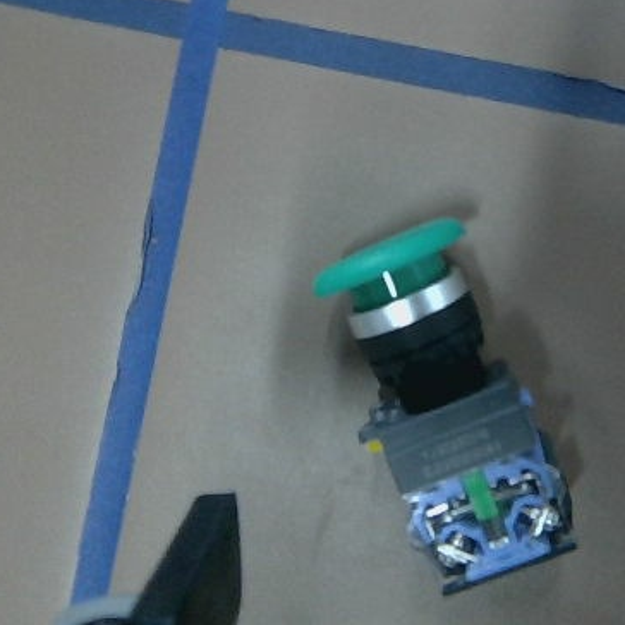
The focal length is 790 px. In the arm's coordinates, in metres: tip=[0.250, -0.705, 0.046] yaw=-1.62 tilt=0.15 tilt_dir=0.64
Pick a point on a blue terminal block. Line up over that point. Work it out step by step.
Blue terminal block: at (474, 469)
Going straight down, the gripper lands at: (486, 478)
Gap right in the image ≈ -0.002 m
Gap up in the image ≈ 0.002 m
Image right, in the arm's axes = (cos(yaw), sin(yaw)) = (cos(-1.62), sin(-1.62)) = (-0.049, -0.999)
Image up, in the arm's axes = (-sin(yaw), cos(yaw)) = (0.999, -0.049)
Move = gap right × image right + gap up × image up = -0.002 × (-0.049, -0.999) + 0.002 × (0.999, -0.049) = (0.002, 0.002) m
Target = tip + move = (0.250, -0.705) + (0.002, 0.002) = (0.252, -0.703) m
Length of the move = √(0.002² + 0.002²) = 0.003 m
Lined up to begin with (within 0.02 m)? 0.003 < 0.02, so yes
